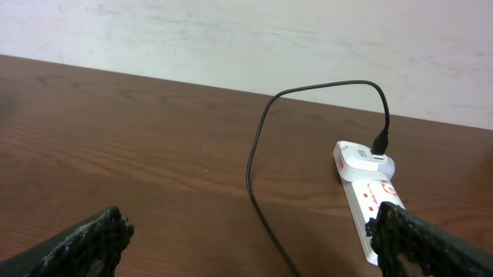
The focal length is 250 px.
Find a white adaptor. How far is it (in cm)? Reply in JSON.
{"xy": [365, 168], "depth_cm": 33.5}
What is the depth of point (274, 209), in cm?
31.1
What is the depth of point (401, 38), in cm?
51.2
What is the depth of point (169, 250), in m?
0.25
